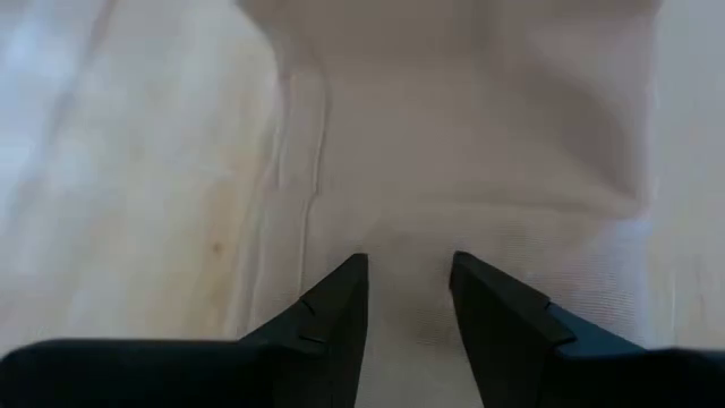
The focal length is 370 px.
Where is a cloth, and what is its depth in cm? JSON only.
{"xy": [459, 142], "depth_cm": 12.8}
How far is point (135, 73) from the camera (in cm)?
16.0
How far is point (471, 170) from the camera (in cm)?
12.4
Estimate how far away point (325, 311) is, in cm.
6.9
